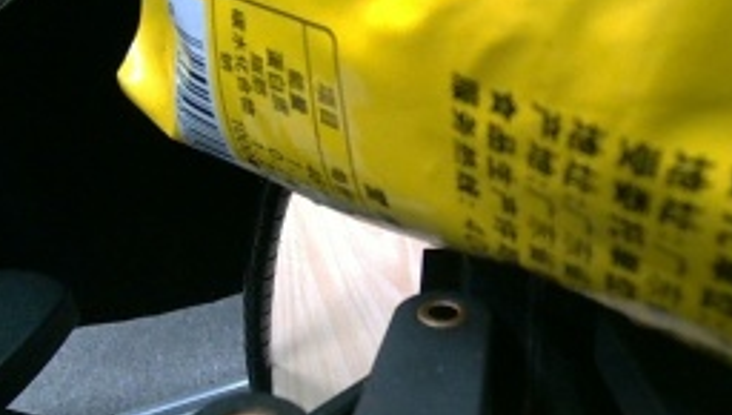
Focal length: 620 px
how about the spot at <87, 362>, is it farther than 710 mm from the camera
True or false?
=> True
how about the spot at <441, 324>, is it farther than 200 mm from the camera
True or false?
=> False
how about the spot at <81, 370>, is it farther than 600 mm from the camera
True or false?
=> True
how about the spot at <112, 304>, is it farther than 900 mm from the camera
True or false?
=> True
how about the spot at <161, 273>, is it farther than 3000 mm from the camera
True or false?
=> False
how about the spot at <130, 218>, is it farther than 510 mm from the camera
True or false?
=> True
